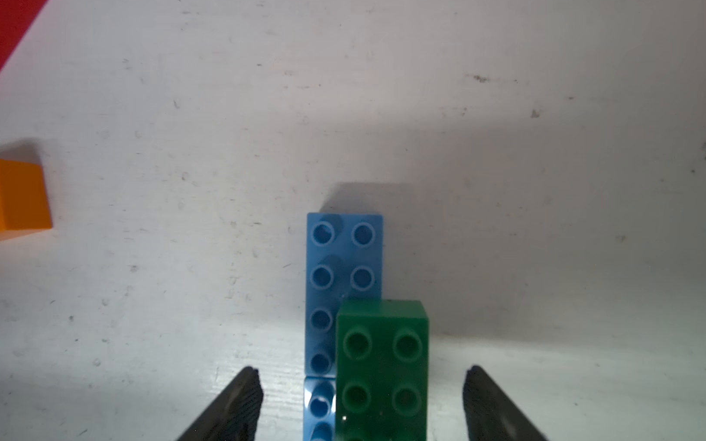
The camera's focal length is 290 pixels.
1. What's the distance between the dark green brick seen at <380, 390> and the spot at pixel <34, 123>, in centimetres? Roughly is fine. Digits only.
20
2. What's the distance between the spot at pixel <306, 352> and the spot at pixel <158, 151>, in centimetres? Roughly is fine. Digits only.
11
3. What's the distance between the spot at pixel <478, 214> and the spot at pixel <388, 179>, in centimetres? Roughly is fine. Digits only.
4
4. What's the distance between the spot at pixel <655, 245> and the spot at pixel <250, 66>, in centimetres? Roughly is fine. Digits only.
20
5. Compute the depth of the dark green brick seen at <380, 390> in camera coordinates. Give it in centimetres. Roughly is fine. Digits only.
10
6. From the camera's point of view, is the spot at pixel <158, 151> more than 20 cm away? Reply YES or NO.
NO
